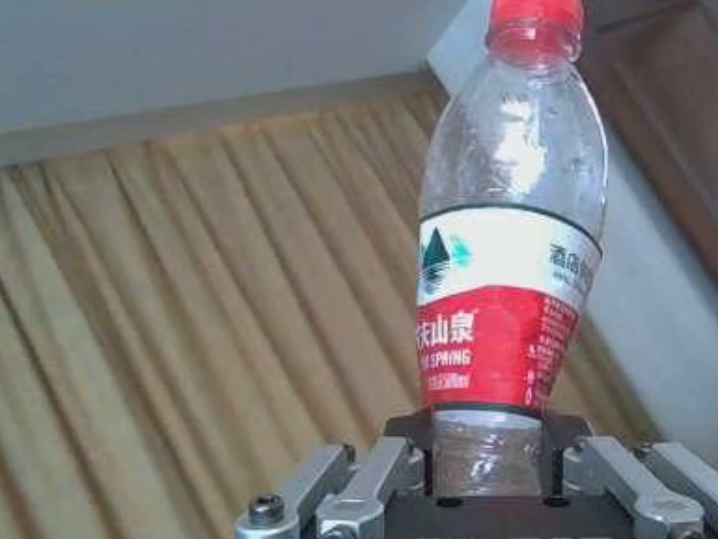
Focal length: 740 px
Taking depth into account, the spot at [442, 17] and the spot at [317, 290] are 101.8 cm apart.
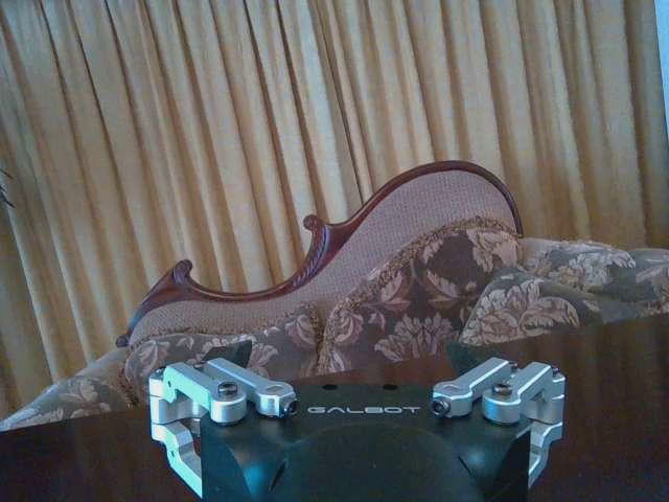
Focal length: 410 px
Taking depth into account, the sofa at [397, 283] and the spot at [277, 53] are 137.6 cm apart.
